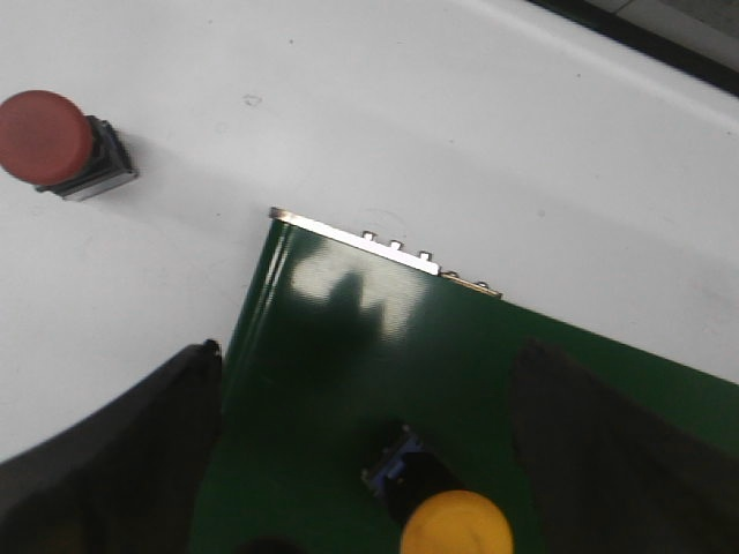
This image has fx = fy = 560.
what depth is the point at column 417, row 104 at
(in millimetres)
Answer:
In camera coordinates, the point at column 417, row 104 has a depth of 332 millimetres.
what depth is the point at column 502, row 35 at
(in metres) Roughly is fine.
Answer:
The distance between the lens and the point at column 502, row 35 is 0.34 metres.
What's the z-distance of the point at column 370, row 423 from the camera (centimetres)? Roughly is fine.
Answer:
From the viewpoint of this photo, the point at column 370, row 423 is 26 centimetres away.
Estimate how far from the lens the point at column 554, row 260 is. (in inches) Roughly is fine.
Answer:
The range from the camera to the point at column 554, row 260 is 14 inches.
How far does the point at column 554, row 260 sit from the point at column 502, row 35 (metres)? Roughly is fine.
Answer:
The distance from the point at column 502, row 35 to the point at column 554, row 260 is 0.14 metres.
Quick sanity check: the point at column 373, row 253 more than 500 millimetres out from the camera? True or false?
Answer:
False
